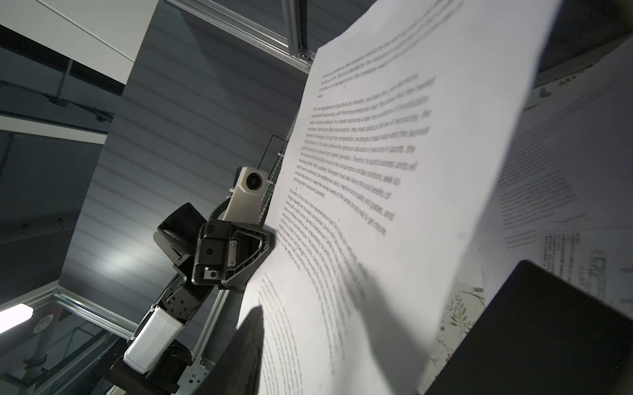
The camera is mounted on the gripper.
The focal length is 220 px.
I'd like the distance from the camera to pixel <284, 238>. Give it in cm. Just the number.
18.8
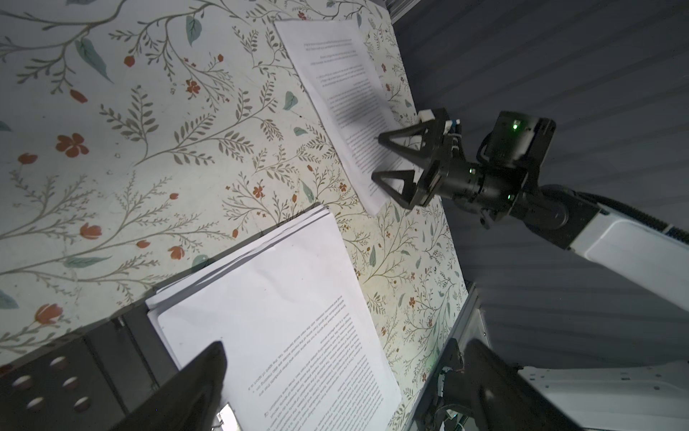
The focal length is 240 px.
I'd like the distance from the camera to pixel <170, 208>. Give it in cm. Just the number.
21.4
